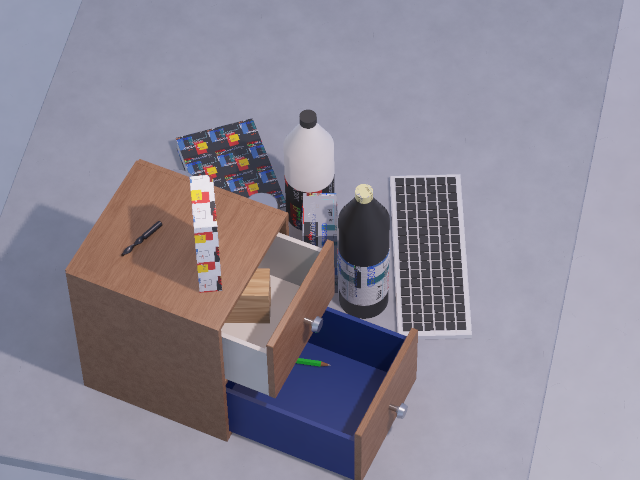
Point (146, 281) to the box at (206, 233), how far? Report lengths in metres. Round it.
About 0.2 metres
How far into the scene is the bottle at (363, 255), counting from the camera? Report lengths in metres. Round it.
About 4.1 metres
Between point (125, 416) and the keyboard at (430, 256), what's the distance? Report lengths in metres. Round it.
About 0.6 metres
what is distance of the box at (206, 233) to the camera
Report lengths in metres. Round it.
About 3.8 metres
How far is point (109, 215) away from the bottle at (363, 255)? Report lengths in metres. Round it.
About 0.4 metres
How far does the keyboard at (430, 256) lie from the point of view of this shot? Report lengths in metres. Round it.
About 4.3 metres
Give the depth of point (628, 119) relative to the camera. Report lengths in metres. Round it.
About 5.7 metres
